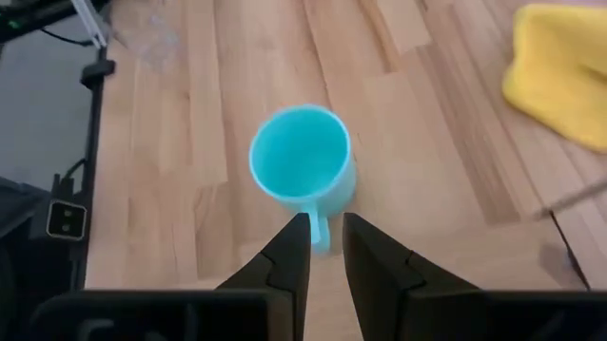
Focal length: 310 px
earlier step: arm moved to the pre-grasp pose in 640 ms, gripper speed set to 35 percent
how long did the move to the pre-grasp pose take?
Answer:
the move to the pre-grasp pose took 640 ms.
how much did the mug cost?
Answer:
i can't tell the mug's price from a photo.
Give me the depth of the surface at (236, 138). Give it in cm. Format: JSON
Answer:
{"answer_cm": 38.2}
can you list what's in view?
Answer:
there's a light blue mug, a yellow cloth-like item, a clear object near the top left, a wooden tabletop, some black equipment at the left and dark gripper fingers.
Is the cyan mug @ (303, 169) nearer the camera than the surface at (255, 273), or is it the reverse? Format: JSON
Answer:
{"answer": "surface at (255, 273)"}
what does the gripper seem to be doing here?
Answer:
it seems to be reaching for the mug on the wooden table, probably to pick it up.
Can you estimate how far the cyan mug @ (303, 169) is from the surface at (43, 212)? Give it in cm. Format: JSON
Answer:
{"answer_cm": 30.0}
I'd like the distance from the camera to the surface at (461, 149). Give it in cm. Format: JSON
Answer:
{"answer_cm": 31.2}
